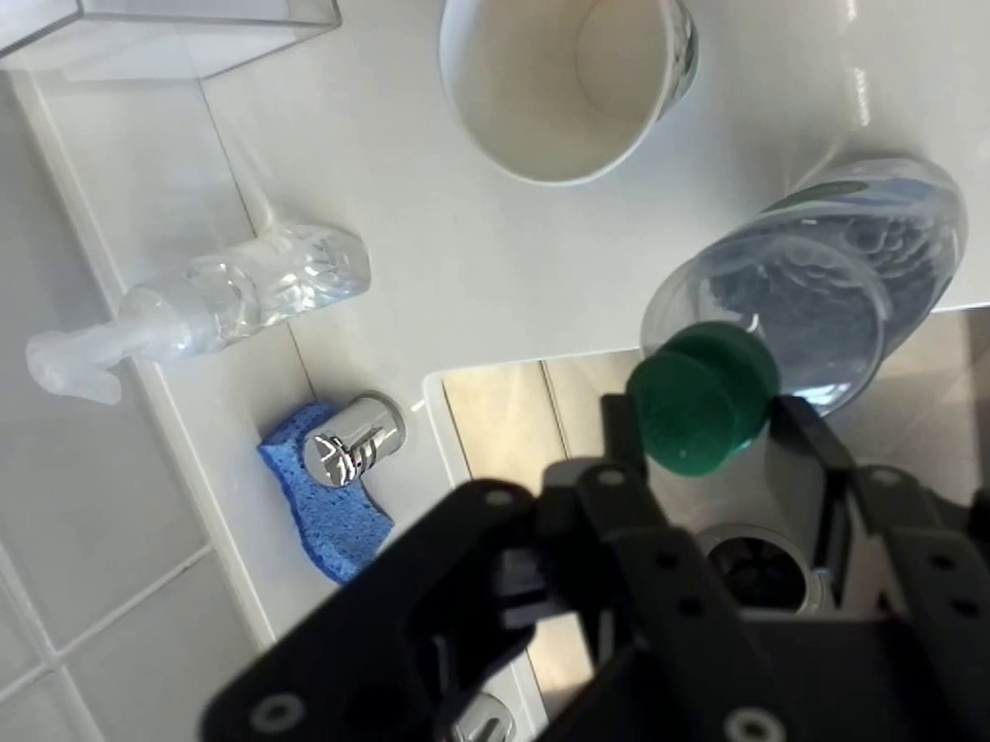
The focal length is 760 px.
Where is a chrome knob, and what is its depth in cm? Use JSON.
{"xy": [355, 438], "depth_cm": 47.4}
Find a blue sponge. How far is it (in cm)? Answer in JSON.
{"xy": [339, 505], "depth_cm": 50.2}
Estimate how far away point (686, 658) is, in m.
0.077
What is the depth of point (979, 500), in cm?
12.1
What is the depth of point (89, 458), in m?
0.392
